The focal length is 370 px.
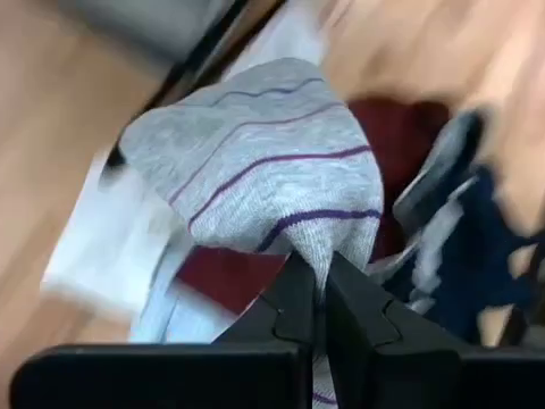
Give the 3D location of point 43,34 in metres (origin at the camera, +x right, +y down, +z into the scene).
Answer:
(-0.180, -0.134, 0.291)

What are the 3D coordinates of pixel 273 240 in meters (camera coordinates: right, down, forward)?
(0.000, 0.011, 0.108)

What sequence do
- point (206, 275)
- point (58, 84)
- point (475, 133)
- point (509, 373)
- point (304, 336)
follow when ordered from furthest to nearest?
point (475, 133) > point (58, 84) > point (206, 275) > point (304, 336) > point (509, 373)

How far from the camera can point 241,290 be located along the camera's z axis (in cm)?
23.1

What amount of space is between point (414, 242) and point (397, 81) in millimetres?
180

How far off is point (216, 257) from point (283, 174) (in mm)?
140

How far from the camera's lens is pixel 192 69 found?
0.312 metres

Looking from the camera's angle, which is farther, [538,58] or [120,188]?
[538,58]

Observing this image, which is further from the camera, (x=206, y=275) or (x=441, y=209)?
(x=441, y=209)

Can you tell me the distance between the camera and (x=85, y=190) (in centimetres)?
28.3

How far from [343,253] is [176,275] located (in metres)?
0.152

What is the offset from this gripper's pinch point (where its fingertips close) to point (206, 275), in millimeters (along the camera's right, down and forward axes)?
(-54, 25, 124)

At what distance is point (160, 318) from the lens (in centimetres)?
24.2

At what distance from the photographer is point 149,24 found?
0.997 feet

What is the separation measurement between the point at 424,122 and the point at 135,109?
0.865 feet

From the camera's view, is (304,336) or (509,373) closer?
(509,373)

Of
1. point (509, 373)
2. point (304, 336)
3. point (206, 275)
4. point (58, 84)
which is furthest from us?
point (58, 84)

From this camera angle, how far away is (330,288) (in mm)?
81

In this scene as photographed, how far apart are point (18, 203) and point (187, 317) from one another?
15.6cm

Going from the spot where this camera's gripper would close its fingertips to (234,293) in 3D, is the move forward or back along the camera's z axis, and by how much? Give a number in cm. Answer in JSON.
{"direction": "forward", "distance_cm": 12.1}

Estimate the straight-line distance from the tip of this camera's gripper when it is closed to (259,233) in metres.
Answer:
0.020

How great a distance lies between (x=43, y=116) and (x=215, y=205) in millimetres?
239

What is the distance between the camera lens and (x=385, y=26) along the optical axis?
384 mm

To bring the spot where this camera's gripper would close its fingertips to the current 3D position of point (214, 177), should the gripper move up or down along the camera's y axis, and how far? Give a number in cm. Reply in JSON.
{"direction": "up", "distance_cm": 2.9}

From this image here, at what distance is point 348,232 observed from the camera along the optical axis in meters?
0.106

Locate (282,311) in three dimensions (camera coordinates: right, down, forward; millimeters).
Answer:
(2, 20, 68)

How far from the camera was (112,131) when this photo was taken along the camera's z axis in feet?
0.968
